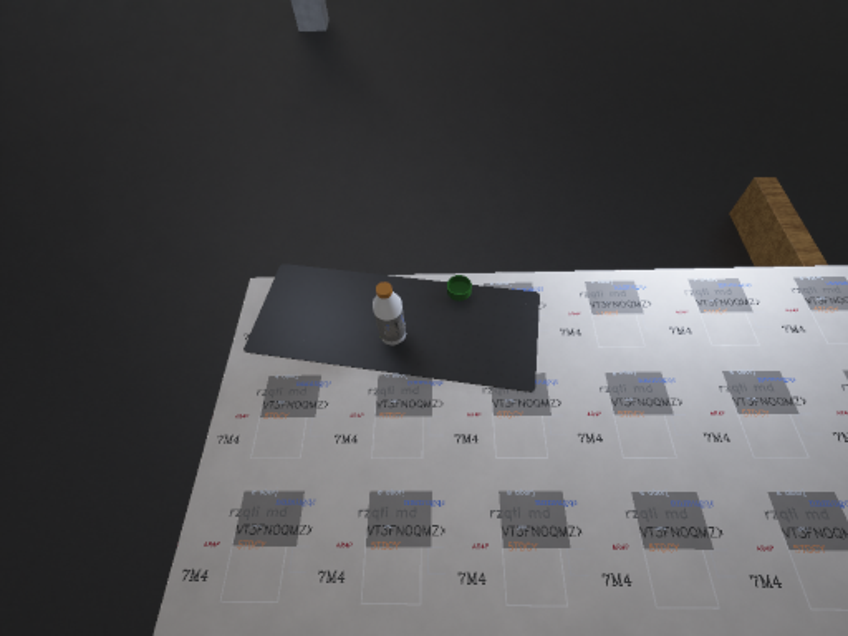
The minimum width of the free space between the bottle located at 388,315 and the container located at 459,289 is 13cm.
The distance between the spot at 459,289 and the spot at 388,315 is 23cm.
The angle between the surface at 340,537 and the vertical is 90 deg.
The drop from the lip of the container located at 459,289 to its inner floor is 2cm.
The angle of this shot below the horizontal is 57 deg.
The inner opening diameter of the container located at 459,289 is 5cm.
